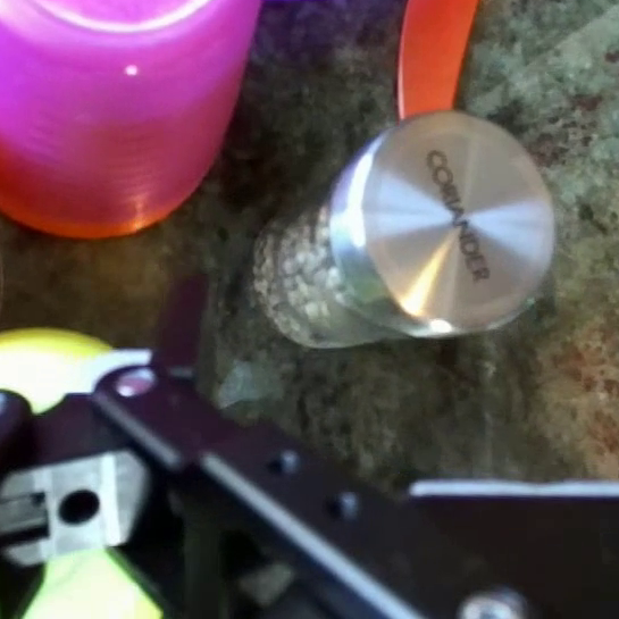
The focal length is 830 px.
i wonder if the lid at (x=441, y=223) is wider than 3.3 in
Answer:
No.
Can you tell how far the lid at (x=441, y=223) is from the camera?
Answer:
Around 6.3 in.
